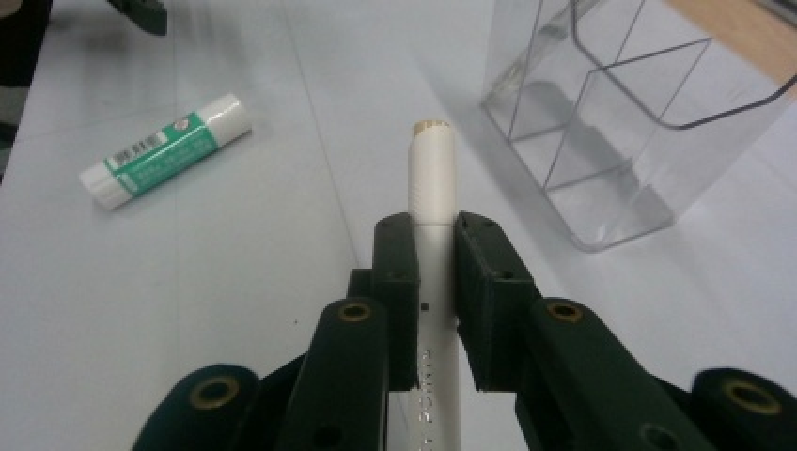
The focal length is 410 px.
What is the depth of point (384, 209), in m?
0.228
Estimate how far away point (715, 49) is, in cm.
17.0
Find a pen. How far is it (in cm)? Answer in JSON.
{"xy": [433, 179], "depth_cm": 9.5}
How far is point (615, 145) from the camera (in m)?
0.160
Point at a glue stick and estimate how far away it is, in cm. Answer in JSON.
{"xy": [162, 153], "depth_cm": 23.2}
